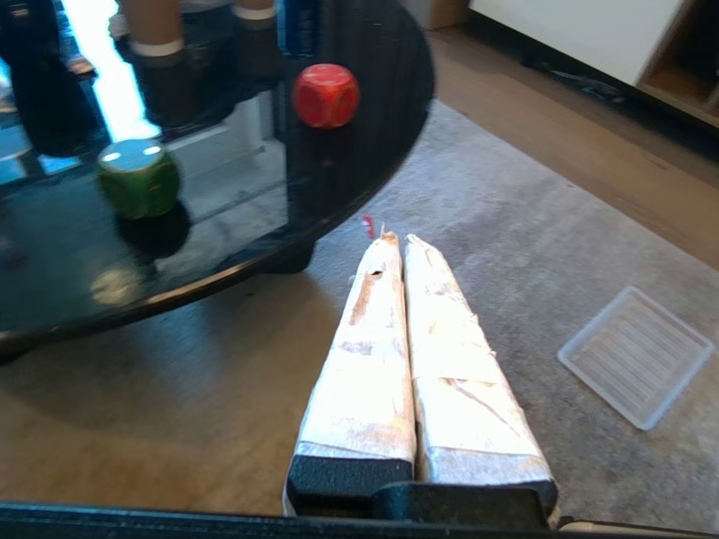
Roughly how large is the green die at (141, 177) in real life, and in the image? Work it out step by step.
Real size ~ 6.1 cm
Opposite edges: (99, 183), (178, 172)
Size in the image = sqrt((178 - 99)**2 + (183 - 172)**2) = 80 px
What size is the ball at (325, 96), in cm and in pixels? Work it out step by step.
Real size ~ 6.8 cm
Opposite edges: (293, 96), (359, 96)
Size in the image = 359 - 293 = 66 px
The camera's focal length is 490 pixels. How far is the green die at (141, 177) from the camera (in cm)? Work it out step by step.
Depth = focal length * real size / size in the image = 490 * 6.1 / 80 = 37.4 cm
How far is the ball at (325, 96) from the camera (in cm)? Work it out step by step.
Depth = focal length * real size / size in the image = 490 * 6.8 / 66 = 50.5 cm
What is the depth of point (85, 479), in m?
0.676
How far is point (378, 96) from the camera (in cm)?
56.8
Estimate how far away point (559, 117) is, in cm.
141.1
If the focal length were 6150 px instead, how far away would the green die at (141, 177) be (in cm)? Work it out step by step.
Depth = focal length * real size / size in the image = 6150 * 6.1 / 80 = 468.9 cm
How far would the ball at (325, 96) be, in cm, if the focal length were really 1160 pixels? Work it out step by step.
Depth = focal length * real size / size in the image = 1160 * 6.8 / 66 = 119.5 cm
